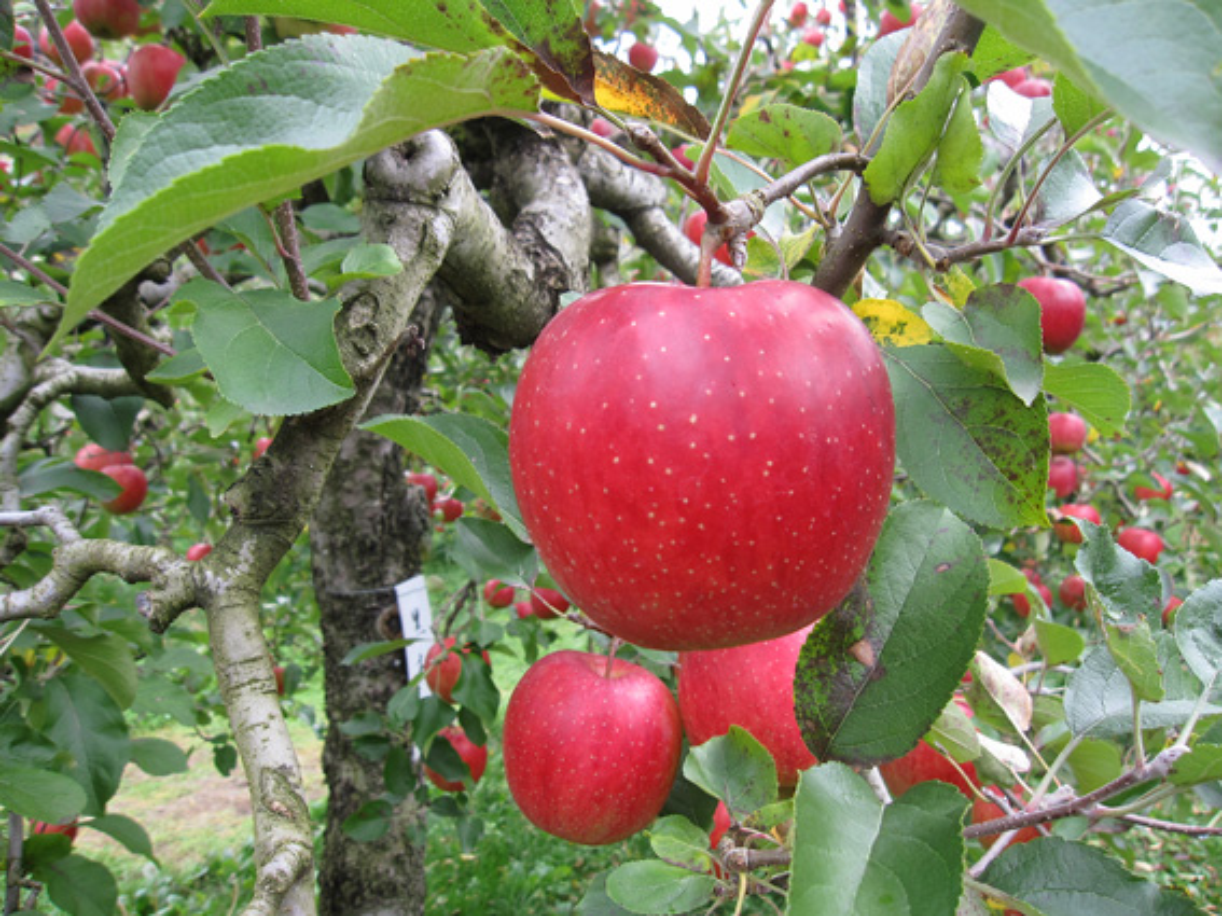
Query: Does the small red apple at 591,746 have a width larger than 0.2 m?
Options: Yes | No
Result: No
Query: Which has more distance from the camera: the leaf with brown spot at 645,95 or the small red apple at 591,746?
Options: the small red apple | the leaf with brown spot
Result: the small red apple
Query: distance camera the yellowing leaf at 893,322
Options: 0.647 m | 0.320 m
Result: 0.320 m
